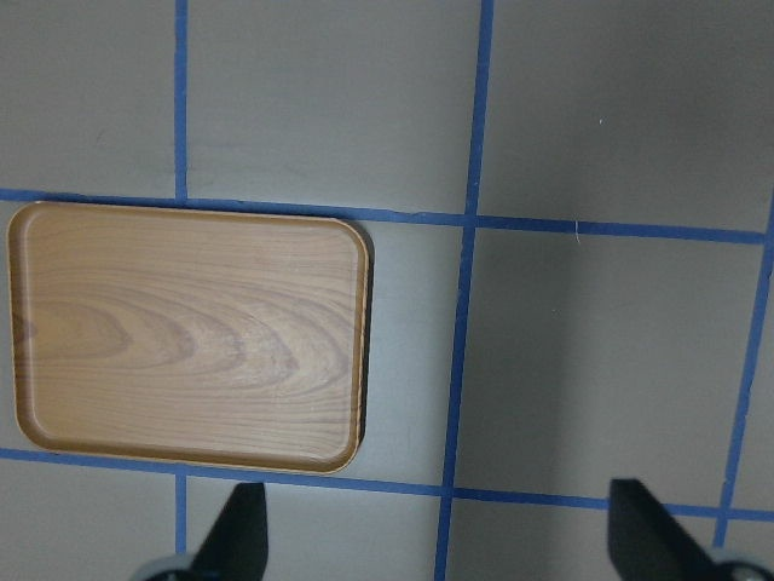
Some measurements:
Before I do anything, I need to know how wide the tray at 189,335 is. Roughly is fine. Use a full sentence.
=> The true width of the tray at 189,335 is 312 millimetres.
